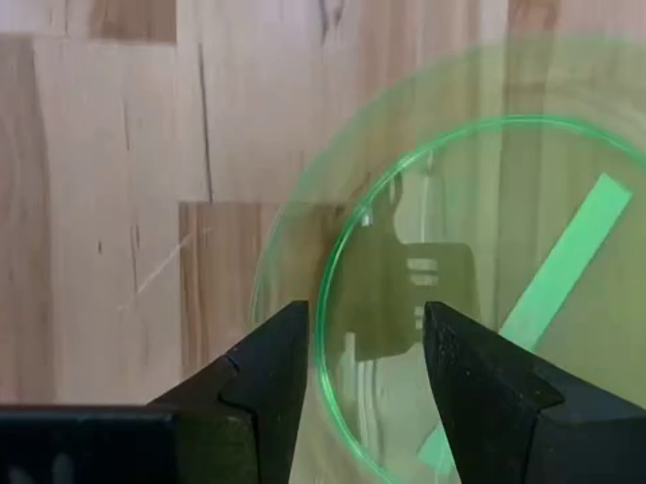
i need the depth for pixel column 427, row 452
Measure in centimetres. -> 13.6
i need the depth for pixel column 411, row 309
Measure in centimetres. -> 13.1
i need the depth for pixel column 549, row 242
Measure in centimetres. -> 13.4
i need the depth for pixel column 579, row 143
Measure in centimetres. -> 13.1
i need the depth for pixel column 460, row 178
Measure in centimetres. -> 12.8
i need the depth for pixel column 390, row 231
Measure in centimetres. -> 12.7
